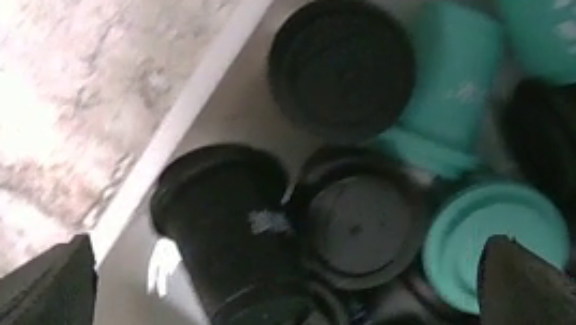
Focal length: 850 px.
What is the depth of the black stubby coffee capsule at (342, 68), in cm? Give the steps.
Physical size ≈ 3.5 cm
Edge pixels: (276, 35), (406, 100)
Size in pixels = √((406 - 276)² + (100 - 35)²) = 145 px
Distance = focal length · physical size / size in pixels = 850 · 3.5 / 145 = 20.5 cm
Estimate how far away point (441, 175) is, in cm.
21.9
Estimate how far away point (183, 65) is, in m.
0.25
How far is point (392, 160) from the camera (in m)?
0.22
